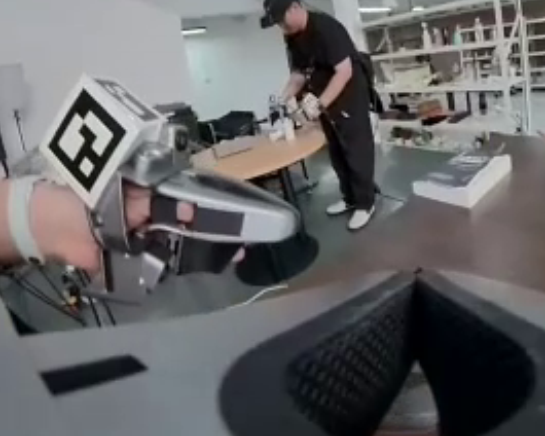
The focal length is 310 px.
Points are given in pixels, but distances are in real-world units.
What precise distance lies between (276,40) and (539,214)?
6846 millimetres

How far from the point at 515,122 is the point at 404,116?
1.553m

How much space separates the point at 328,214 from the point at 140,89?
254.8cm

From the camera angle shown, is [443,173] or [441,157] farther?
[441,157]

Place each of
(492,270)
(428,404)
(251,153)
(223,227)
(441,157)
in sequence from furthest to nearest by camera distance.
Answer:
(441,157) → (251,153) → (492,270) → (428,404) → (223,227)

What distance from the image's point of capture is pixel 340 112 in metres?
2.014

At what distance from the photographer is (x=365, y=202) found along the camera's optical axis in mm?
2334

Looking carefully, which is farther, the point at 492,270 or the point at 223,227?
the point at 492,270

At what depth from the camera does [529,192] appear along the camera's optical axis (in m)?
0.594

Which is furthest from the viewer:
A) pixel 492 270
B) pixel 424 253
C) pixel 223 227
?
pixel 424 253

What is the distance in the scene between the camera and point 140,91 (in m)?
3.524

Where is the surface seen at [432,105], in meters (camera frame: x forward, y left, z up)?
(3.364, -1.946, 1.369)

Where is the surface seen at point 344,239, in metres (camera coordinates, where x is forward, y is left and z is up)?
(2.241, -0.492, -0.163)

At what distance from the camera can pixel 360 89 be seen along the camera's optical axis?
1950 millimetres

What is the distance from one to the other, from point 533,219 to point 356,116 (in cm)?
166.5

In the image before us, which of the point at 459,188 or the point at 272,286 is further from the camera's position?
the point at 272,286

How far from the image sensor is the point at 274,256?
2.036 m

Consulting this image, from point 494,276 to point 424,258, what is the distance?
14.4 centimetres

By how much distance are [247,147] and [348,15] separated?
253.1 cm

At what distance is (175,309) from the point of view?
221.2 cm

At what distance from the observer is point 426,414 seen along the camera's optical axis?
0.301 meters

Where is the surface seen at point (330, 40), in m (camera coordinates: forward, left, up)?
(1.768, -0.297, 1.114)

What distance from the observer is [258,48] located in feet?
20.390
